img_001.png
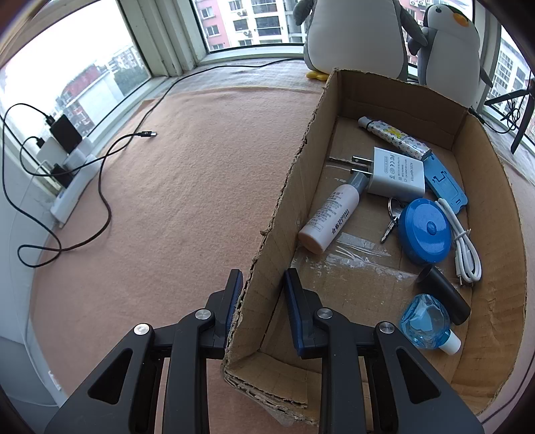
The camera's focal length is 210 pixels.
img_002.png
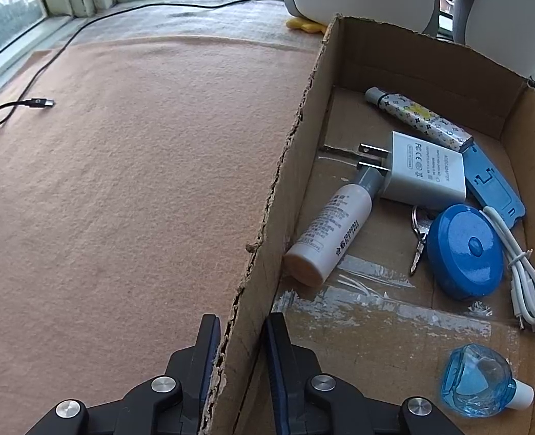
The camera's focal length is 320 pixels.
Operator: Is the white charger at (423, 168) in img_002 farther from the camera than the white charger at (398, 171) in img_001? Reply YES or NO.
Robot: YES.
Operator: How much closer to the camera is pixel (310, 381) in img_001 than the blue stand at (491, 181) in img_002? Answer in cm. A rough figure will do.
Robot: 8
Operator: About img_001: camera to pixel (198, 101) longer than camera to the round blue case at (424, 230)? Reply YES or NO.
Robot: YES.
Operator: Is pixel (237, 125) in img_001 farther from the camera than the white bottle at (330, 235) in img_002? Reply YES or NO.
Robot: YES.
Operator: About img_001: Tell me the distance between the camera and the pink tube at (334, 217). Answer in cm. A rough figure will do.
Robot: 12
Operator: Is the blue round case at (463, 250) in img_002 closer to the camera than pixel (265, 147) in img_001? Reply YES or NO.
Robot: YES.
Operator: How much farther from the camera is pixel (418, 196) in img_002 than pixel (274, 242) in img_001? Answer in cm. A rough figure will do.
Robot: 6
